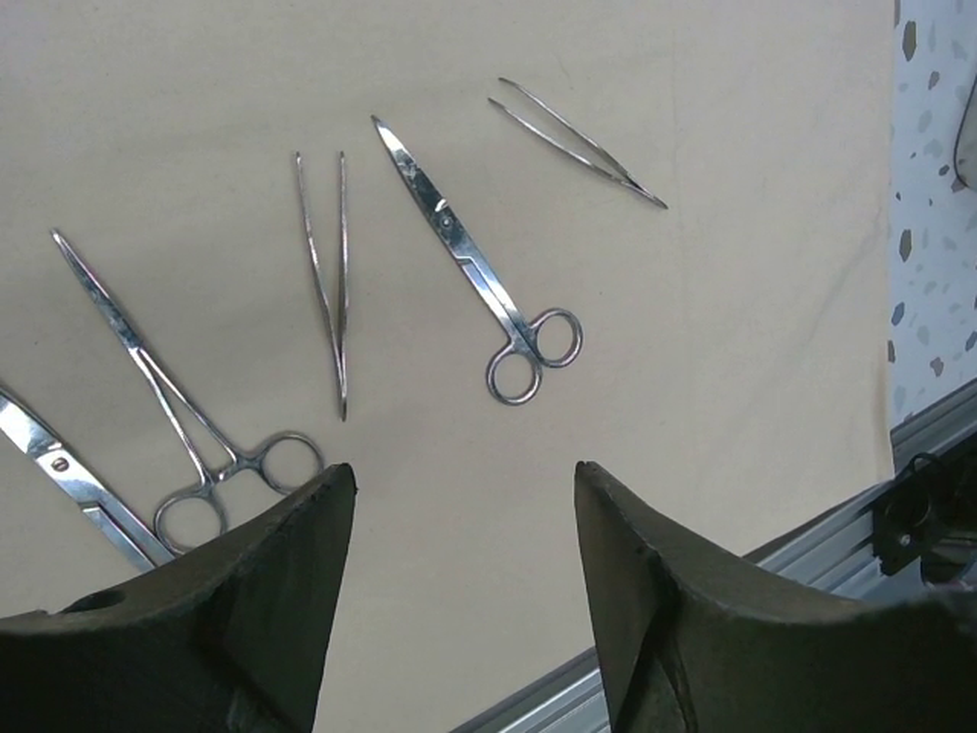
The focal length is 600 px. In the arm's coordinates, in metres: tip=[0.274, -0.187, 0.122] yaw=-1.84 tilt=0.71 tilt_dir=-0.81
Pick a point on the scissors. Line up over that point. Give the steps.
Scissors: at (524, 332)
Going straight down, the gripper lands at: (367, 370)
Gap right in the picture ≈ 0.072 m
Gap up in the picture ≈ 0.010 m
Picture right, in the arm's axes = (cos(yaw), sin(yaw)) = (cos(-1.84), sin(-1.84)) = (-0.266, -0.964)
Picture up, in the arm's axes = (-sin(yaw), cos(yaw)) = (0.964, -0.266)
Move = gap right × picture right + gap up × picture up = 0.072 × (-0.266, -0.964) + 0.010 × (0.964, -0.266) = (-0.010, -0.072) m
Target = tip + move = (0.274, -0.187) + (-0.010, -0.072) = (0.264, -0.259) m
Distance to move = √((-0.010)² + (-0.072)²) = 0.073 m
Already lined up (within 0.02 m)? 0.073 ≥ 0.02, so no
